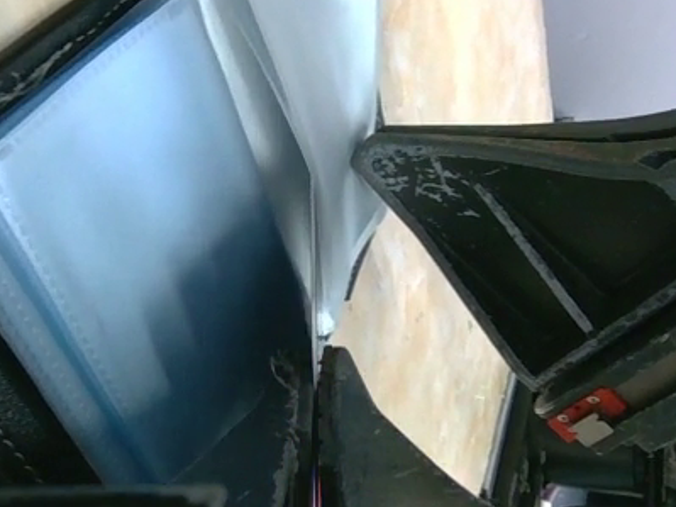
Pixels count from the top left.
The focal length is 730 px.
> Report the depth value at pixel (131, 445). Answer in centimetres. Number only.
11.5
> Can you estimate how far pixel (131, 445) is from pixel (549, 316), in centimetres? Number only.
11.9
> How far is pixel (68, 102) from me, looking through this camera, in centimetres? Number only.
10.4
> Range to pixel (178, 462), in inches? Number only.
4.8
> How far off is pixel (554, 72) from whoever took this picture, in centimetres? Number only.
63.6
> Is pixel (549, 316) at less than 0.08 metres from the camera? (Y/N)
N
